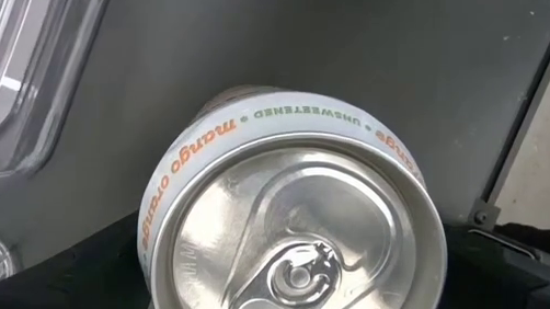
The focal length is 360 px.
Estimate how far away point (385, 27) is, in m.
0.192
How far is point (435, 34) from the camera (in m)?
0.198
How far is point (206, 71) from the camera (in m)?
0.179
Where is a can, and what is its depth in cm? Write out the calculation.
Location: (291, 252)
Edges: (139, 221), (438, 219)
Size in pixels = √((438 - 139)² + (221 - 219)²) = 299 px
Real size ≈ 6.2 cm
Distance = focal length · real size / size in pixels = 360 · 6.2 / 299 = 7.5 cm
